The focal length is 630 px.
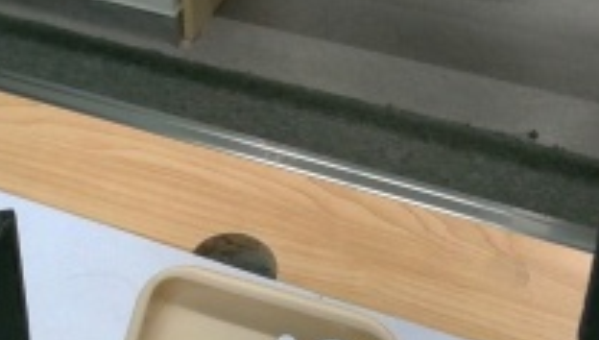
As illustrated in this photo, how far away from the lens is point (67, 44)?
5.079 ft

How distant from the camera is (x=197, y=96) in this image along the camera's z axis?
1.44m

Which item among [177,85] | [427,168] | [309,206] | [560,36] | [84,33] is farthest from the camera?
[560,36]

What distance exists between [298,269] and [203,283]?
0.17 metres

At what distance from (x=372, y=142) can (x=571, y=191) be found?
0.41m

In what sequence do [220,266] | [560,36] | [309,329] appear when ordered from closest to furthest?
[309,329], [220,266], [560,36]

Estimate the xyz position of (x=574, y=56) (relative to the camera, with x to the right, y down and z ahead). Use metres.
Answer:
(0.696, -0.288, 1.664)

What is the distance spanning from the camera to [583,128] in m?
1.46

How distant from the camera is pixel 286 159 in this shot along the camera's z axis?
1310mm

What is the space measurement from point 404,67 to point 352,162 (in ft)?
1.23

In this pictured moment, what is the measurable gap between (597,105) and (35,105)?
1413 millimetres

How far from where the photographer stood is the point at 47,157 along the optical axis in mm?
393

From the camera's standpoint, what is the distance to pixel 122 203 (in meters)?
0.37

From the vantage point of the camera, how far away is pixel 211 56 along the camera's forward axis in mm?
1558

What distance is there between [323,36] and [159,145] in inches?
50.90

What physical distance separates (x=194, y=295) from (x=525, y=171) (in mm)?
1265

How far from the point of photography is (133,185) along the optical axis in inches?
15.03

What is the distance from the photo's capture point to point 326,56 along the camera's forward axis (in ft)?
5.21

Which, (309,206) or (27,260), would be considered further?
(309,206)

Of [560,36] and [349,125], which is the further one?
[560,36]

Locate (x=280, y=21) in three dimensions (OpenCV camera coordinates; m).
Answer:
(-0.054, -0.395, 1.687)

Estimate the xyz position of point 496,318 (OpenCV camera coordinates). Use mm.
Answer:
(103, 78, 335)

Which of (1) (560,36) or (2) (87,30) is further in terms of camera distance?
(1) (560,36)
